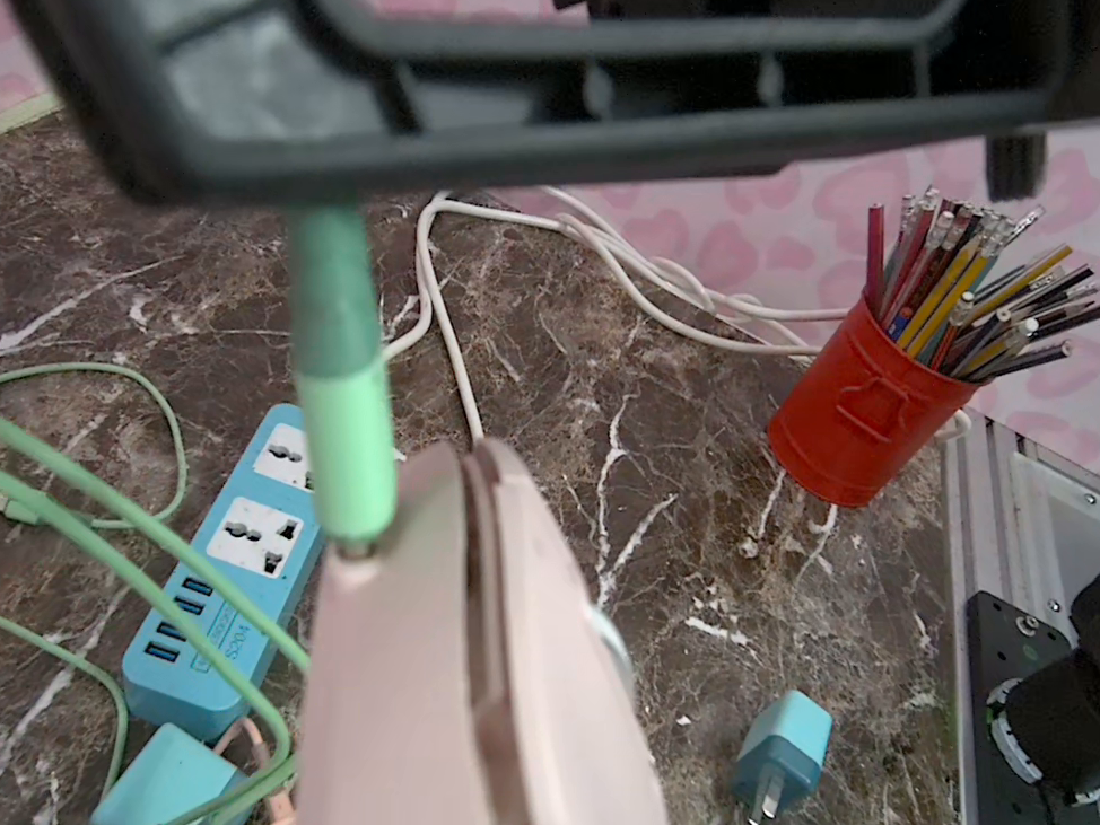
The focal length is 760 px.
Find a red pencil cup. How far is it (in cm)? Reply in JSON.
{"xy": [869, 405], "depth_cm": 48.5}
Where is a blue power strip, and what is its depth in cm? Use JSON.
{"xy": [259, 533], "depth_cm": 35.3}
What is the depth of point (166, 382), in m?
0.427
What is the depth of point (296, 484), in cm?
37.4
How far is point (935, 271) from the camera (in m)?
0.430
